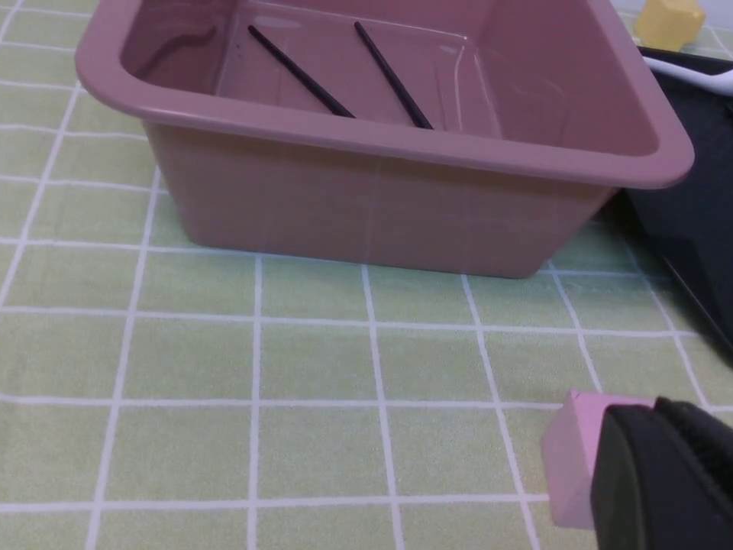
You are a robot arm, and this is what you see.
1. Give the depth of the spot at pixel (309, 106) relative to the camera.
Depth: 0.393 m.
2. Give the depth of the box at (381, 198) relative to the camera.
Depth: 0.263 m.
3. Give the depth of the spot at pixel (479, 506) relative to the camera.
Depth: 0.238 m.
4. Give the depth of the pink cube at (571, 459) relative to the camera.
Depth: 0.233 m.
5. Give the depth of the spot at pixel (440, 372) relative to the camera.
Depth: 0.276 m.
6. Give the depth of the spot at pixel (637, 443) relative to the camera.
Depth: 0.099 m.
